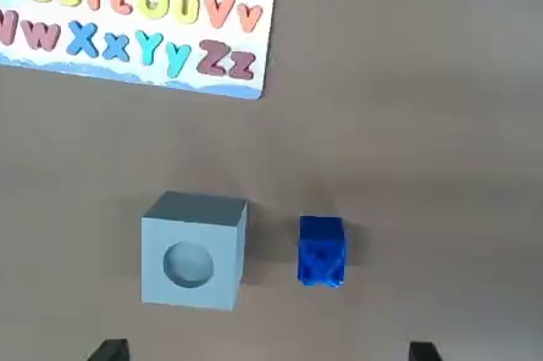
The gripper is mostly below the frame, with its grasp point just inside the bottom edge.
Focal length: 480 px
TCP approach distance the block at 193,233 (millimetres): 288
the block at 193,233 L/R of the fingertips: left
